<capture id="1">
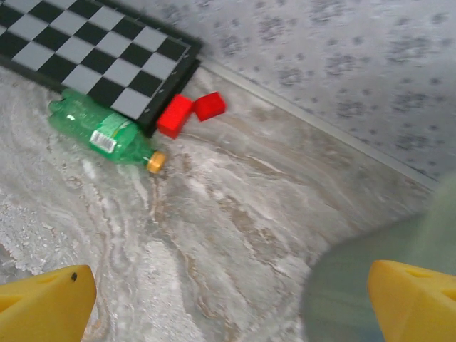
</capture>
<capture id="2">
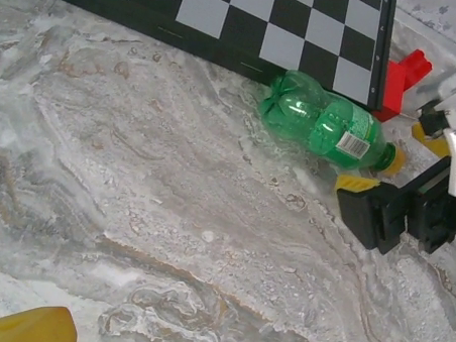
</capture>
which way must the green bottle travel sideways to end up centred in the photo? left
